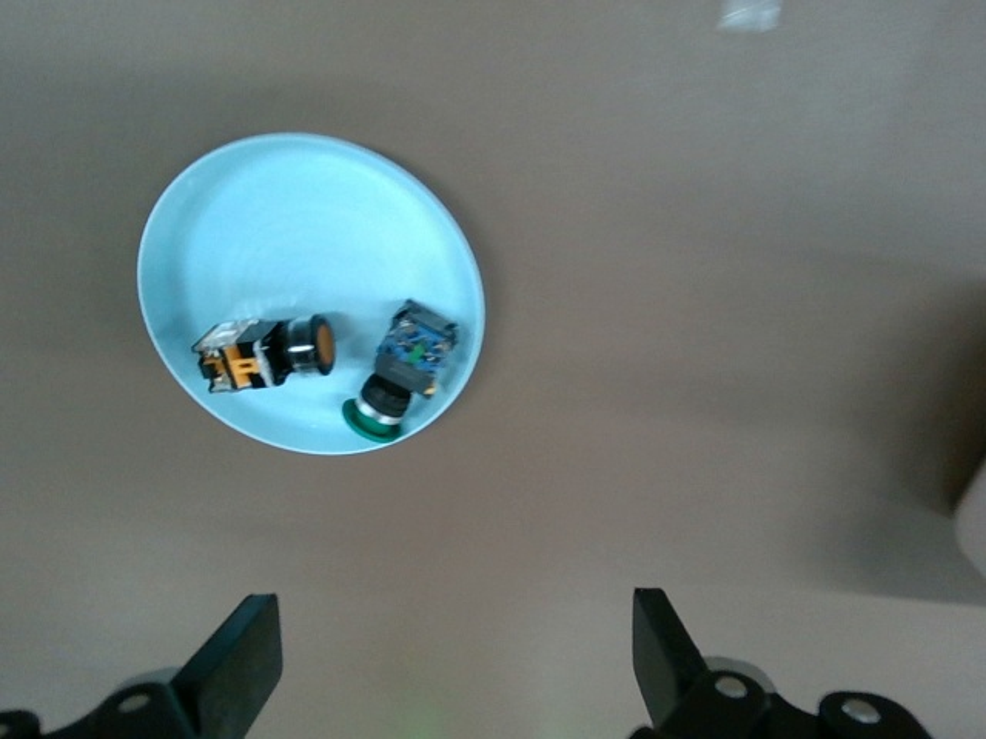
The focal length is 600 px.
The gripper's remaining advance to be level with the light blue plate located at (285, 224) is 17.4 cm.
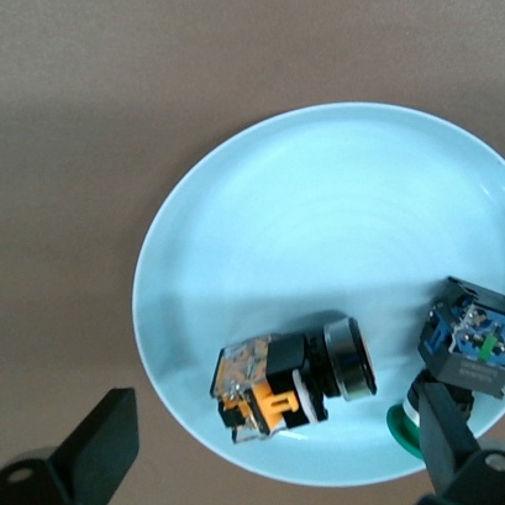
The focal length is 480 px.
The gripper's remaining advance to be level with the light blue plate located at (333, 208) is 5.5 cm.
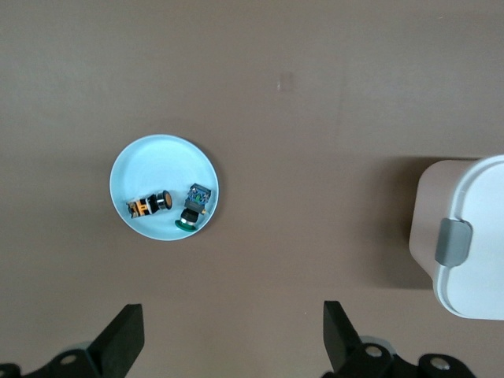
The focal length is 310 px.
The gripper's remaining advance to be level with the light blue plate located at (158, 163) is 37.0 cm.
